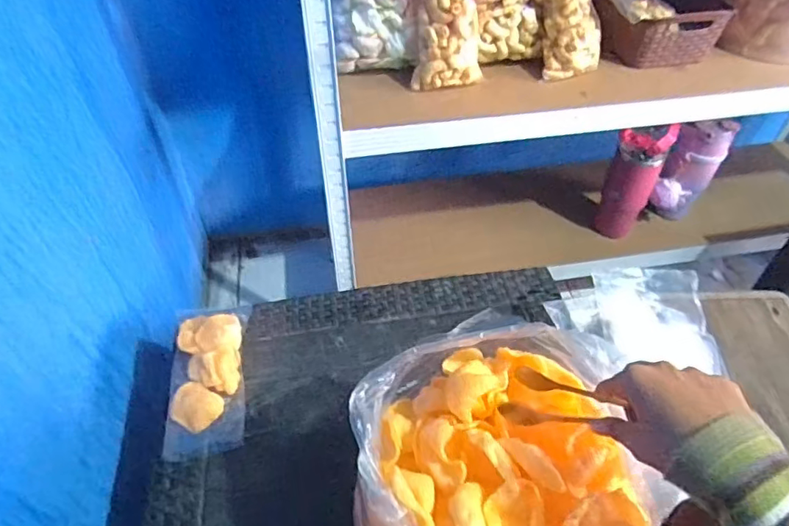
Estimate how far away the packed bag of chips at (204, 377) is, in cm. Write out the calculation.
Opposite edges: (207, 312), (202, 455)
Physical span ≈ 17.6 cm
Apparent span = sqrt((207 - 202)^2 + (455 - 312)^2) = 143 px
Focal length ≈ 540 px
Distance = focal length * physical span / apparent span = 540 * 17.6 / 143 = 66.5 cm
